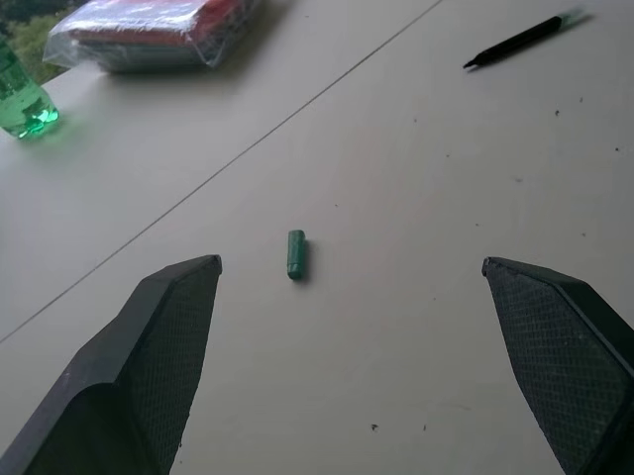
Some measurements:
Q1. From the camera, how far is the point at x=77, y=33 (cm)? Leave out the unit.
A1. 37.9

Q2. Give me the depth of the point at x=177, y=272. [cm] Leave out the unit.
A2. 8.2

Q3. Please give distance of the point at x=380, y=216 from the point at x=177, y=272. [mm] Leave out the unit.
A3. 171

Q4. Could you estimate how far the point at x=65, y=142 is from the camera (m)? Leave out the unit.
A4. 0.377

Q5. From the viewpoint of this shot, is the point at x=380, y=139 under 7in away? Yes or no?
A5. no

